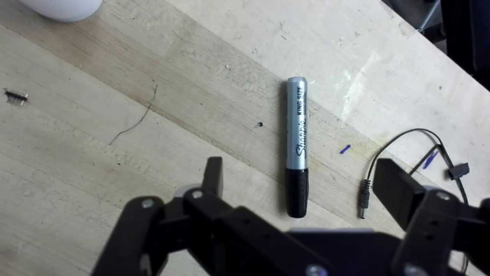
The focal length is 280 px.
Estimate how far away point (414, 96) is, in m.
0.32
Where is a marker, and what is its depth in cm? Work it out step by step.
Pixel: (296, 86)
Edges: (296, 76), (296, 217)
Apparent size = 217 - 76 = 141 px
Actual size ~ 14.0 cm
Depth = focal length * actual size / apparent size = 280 * 14.0 / 141 = 27.8 cm
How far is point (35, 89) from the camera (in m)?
0.23
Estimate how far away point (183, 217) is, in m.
0.11
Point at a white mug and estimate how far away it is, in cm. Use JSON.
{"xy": [63, 14], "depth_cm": 22.1}
